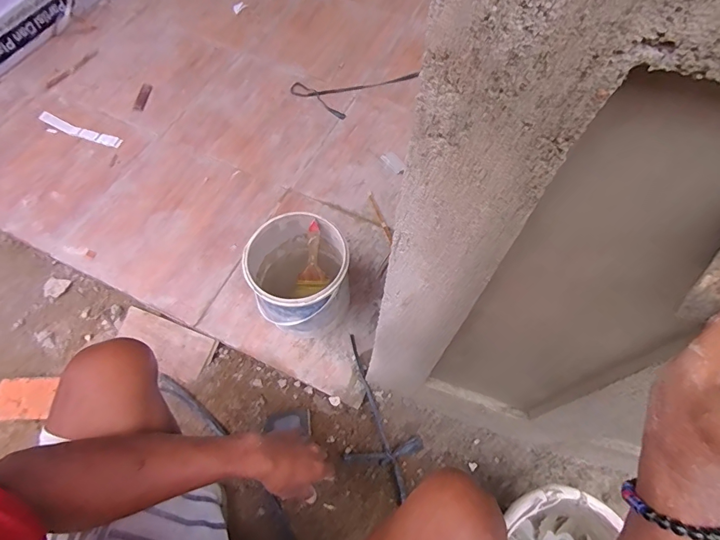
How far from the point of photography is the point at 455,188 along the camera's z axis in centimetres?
27.9

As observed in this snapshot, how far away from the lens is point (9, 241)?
91.6cm

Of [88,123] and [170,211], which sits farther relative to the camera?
[88,123]

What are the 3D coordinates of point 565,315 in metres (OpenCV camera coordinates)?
(0.202, 0.045, 0.399)

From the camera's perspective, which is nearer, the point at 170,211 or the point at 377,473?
the point at 377,473

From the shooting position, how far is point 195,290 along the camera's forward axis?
0.867m

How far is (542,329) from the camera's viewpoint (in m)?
0.437

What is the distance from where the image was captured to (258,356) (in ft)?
2.636

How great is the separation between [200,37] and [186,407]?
3.447 feet

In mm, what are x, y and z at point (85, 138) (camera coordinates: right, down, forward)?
(-681, -326, 1011)

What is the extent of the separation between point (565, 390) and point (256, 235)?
0.540 m

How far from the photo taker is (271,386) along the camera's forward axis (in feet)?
2.596

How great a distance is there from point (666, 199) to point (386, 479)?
2.106ft

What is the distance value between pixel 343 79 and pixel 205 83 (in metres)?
0.386

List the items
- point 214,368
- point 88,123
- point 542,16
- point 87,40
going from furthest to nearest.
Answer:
point 87,40
point 88,123
point 214,368
point 542,16

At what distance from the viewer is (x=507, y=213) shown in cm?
28.3

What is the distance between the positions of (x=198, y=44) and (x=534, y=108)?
126.6cm

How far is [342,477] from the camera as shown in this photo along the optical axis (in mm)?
710

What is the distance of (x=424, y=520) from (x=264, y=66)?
120.3cm

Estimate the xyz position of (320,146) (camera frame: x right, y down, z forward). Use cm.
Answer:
(-10.2, -31.9, 105.4)

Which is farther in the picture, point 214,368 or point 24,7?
point 24,7

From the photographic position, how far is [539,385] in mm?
559

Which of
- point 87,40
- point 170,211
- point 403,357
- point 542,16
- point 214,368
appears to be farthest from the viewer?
point 87,40
